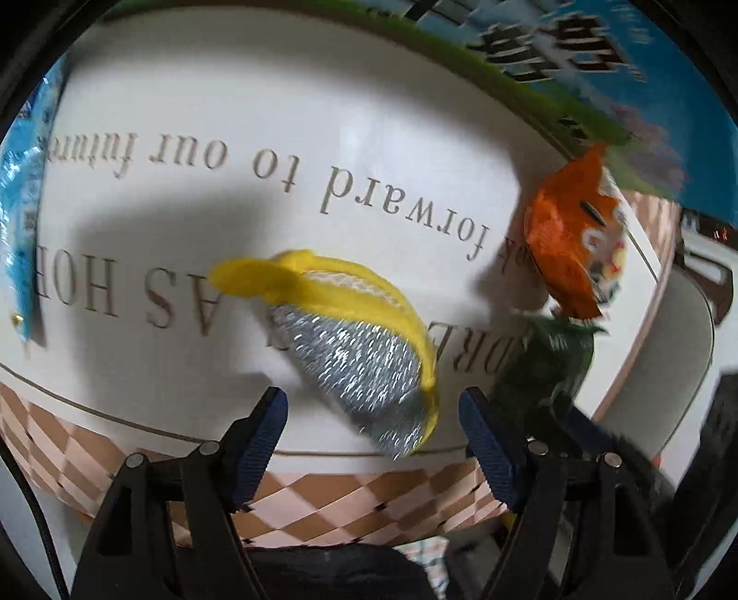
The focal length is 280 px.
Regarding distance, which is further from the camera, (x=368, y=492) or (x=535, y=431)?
(x=368, y=492)

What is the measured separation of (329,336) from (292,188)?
56 mm

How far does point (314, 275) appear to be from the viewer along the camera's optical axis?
0.10m

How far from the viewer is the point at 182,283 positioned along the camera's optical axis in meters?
0.09

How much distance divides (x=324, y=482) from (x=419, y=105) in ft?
0.68

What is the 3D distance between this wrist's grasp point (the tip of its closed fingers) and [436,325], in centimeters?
4.2

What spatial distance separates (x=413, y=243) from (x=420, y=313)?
0.104 ft

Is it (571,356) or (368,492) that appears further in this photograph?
(368,492)

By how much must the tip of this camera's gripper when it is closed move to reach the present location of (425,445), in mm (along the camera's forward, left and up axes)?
(37, -35, -50)

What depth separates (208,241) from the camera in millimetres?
89

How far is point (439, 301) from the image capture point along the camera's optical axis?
0.414 feet

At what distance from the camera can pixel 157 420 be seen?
109 mm

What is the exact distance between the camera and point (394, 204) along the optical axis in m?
0.10

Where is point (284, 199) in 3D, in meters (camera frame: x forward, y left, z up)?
(0.091, 0.031, 0.041)

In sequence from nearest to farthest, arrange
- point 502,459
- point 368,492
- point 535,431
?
point 502,459
point 535,431
point 368,492

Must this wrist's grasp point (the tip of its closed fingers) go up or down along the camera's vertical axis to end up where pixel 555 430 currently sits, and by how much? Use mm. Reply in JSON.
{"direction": "down", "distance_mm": 31}

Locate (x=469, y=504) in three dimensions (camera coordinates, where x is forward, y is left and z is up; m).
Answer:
(0.241, -0.105, -0.204)

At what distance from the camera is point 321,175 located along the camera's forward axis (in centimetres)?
9.1

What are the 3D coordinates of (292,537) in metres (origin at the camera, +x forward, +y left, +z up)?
(0.180, 0.068, -0.192)

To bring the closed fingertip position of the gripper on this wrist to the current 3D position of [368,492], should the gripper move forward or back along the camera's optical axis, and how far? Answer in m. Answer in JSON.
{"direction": "forward", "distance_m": 0.043}

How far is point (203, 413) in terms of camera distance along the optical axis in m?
0.12

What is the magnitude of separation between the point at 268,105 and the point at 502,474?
143 millimetres

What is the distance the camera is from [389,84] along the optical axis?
82 mm

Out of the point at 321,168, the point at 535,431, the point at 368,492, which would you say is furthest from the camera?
the point at 368,492

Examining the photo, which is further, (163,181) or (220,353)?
(220,353)

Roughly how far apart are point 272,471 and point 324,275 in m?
0.12

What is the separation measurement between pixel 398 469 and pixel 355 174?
0.573ft
